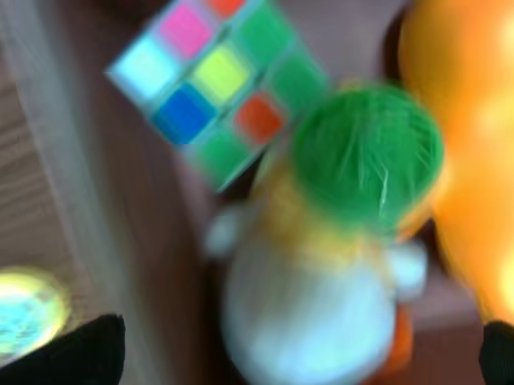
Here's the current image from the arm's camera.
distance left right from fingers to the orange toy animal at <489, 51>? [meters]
right: 0.062

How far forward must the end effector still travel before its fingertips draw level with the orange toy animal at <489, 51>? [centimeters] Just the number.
5.9

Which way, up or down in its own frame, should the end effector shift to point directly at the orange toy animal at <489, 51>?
up

